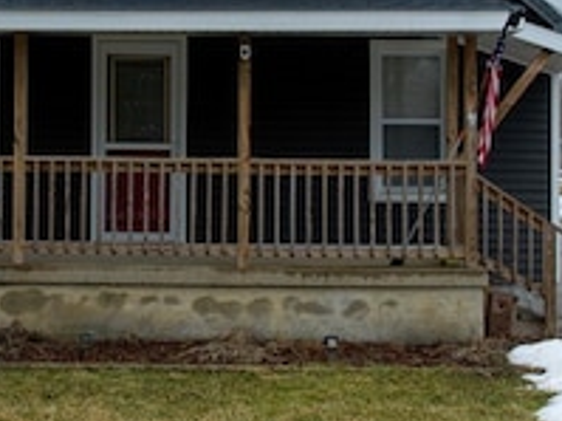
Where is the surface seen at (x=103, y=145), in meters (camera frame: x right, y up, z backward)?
(-1.76, 0.64, -11.59)

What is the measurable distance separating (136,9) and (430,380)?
11.9ft

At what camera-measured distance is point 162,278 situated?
970 centimetres

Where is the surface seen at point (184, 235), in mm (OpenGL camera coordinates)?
(-936, -243, -11491)

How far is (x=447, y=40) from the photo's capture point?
33.8 feet

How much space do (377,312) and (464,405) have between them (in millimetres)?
2030

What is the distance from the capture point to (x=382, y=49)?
468 inches

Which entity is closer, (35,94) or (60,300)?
(60,300)

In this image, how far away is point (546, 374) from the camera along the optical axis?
8.85 m

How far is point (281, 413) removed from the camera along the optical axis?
7457 mm

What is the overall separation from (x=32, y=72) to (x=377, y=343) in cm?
441

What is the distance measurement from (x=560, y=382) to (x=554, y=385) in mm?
60

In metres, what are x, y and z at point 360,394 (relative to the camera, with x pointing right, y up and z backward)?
(0.51, -1.21, -8.12)

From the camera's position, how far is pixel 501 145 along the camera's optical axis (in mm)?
12462

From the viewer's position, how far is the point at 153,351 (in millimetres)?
9360

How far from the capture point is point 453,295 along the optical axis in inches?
390

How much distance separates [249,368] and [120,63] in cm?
411

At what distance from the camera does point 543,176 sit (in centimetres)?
1252

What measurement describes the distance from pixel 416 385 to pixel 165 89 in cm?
455
